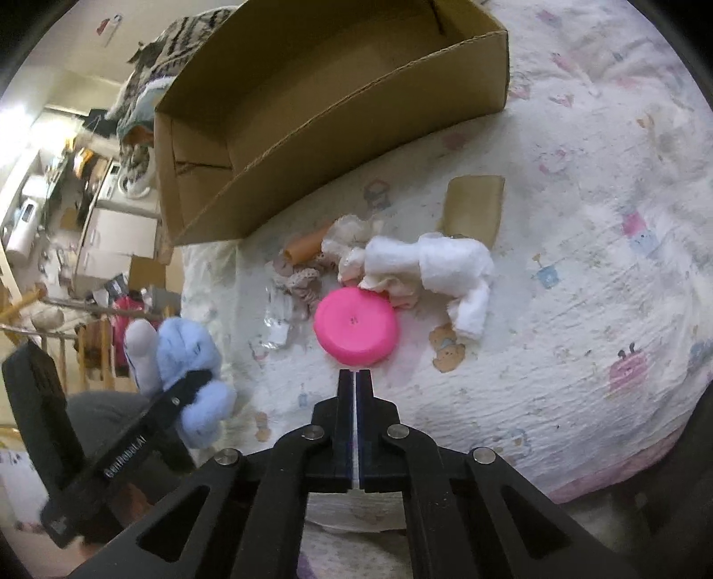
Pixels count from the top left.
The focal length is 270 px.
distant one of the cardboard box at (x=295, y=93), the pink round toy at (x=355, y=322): The cardboard box
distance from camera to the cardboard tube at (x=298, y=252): 18 cm
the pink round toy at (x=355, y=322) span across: 4 cm
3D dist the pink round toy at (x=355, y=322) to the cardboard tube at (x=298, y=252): 7 cm
